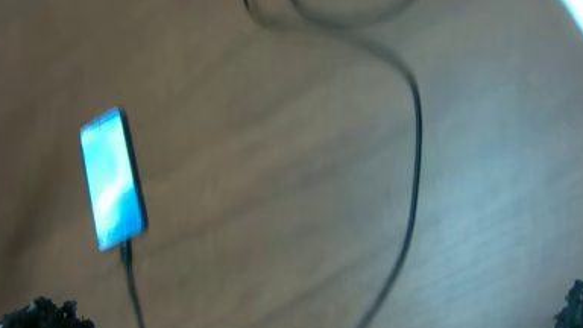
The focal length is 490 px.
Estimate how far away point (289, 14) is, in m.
0.542
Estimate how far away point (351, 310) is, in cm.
45.0
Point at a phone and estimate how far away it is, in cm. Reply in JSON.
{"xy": [119, 213], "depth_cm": 58.4}
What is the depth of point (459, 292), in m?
0.414
